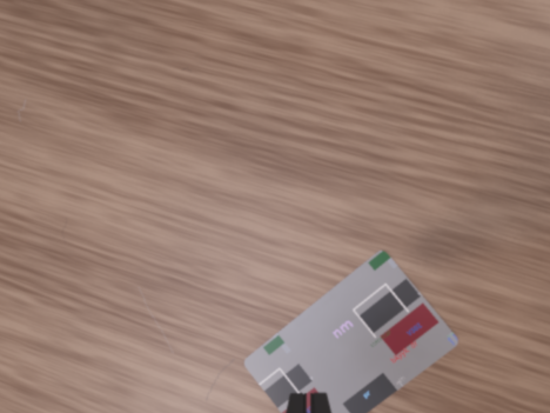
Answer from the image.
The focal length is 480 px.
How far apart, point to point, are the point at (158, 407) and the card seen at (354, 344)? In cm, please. about 10 centimetres
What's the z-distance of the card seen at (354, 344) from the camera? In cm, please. about 21 centimetres
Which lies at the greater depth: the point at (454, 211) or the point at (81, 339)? the point at (81, 339)
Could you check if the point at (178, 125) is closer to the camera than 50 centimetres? yes
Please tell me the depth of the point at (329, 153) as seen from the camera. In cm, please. about 22 centimetres
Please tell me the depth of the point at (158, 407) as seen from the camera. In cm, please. about 24 centimetres
